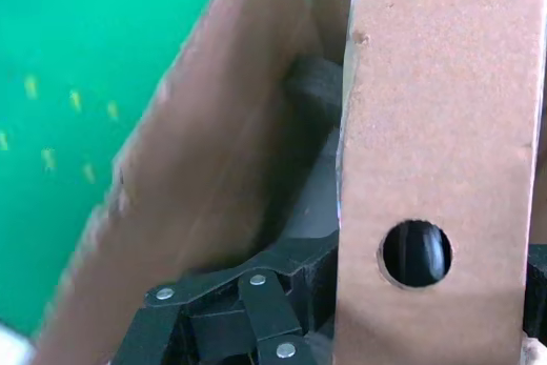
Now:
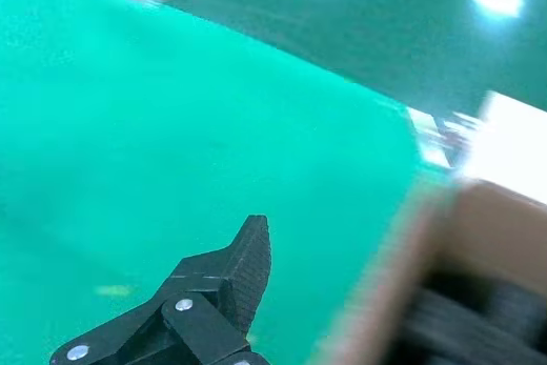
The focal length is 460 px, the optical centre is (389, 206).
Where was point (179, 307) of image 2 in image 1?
on the gripper
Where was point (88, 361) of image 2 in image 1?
on the gripper
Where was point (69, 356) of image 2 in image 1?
on the gripper
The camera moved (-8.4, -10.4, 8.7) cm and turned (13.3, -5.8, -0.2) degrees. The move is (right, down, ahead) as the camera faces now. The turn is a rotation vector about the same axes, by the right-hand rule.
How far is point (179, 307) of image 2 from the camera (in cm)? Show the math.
Same point in image 1: it moves with the camera, so can't triangulate
Estimated depth ≈ 9.7 cm
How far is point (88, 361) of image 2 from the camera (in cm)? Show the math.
Same point in image 1: it moves with the camera, so can't triangulate
Estimated depth ≈ 8.5 cm
